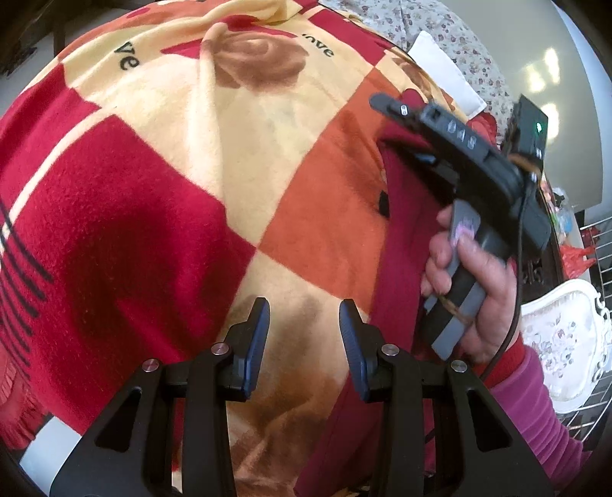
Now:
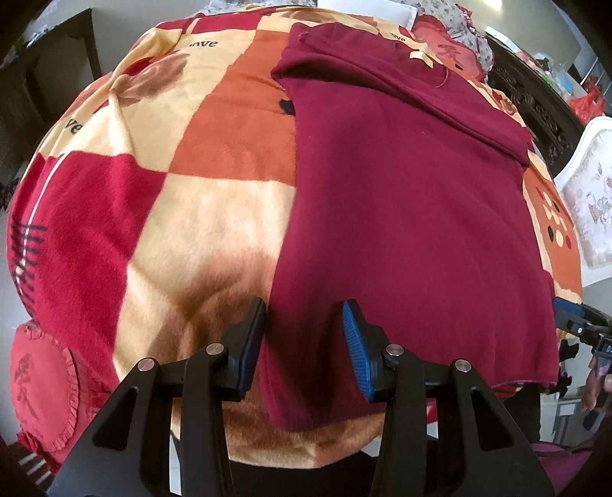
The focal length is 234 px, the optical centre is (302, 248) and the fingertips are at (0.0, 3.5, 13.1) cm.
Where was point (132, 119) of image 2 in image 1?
[224, 116]
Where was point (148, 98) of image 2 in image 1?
[249, 90]
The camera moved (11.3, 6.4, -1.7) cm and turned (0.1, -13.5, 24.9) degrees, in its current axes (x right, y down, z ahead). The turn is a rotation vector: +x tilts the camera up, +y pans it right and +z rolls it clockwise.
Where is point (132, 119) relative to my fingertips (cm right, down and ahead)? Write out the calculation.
In image 1: (224, 116)
Lens distortion: too large to triangulate
Depth by eye ~ 15.5 cm
Right of the camera ~ -16.4 cm
Down from the camera ~ -12.4 cm
From the fingertips = (right, down, depth) - fingertips = (-16.4, -12.4, 15.5) - (0.0, 3.5, 13.1) = (-16.4, -15.9, 2.4) cm
Between the fingers? no
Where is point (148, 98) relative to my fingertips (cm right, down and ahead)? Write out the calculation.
In image 1: (249, 90)
Lens distortion: too large to triangulate
Depth by eye ~ 17.1 cm
Right of the camera ~ -16.4 cm
Down from the camera ~ -16.1 cm
From the fingertips = (right, down, depth) - fingertips = (-16.4, -16.1, 17.1) - (0.0, 3.5, 13.1) = (-16.4, -19.6, 4.0) cm
Between the fingers? no
